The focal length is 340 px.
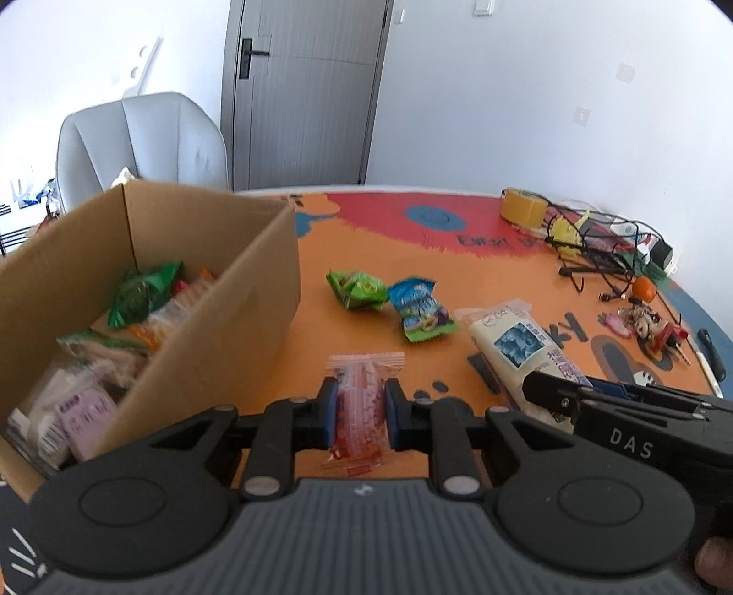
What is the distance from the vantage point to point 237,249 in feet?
0.744

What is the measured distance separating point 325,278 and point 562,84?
3.144ft

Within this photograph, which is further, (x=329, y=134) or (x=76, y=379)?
(x=329, y=134)

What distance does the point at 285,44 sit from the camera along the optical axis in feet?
4.498

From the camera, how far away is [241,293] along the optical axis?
0.147m

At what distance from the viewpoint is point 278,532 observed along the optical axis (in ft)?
0.151

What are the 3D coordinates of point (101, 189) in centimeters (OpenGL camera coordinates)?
(-60.5, 26.9, -58.3)

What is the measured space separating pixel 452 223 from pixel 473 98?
3.038 feet

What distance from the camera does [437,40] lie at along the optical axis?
1.150 meters

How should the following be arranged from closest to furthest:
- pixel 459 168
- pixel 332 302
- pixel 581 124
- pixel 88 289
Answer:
pixel 88 289 < pixel 332 302 < pixel 581 124 < pixel 459 168

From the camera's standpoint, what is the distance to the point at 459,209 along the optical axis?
0.540 m

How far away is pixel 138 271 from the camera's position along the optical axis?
25.7 centimetres

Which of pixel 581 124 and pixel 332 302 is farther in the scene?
pixel 581 124

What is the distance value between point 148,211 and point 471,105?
1256 millimetres

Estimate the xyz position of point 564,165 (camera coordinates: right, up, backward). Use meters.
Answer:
(0.584, 0.406, -0.800)

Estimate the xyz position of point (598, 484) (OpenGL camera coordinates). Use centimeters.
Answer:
(4.9, -3.7, -5.0)

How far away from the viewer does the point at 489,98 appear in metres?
1.003

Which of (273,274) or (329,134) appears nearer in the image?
(273,274)

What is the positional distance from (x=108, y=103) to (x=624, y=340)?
1.125 meters

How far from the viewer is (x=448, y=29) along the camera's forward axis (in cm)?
106.5

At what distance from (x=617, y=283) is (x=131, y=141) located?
3.540 ft

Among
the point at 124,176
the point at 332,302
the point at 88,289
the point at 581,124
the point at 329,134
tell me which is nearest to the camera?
the point at 88,289

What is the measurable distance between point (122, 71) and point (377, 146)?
151.5cm
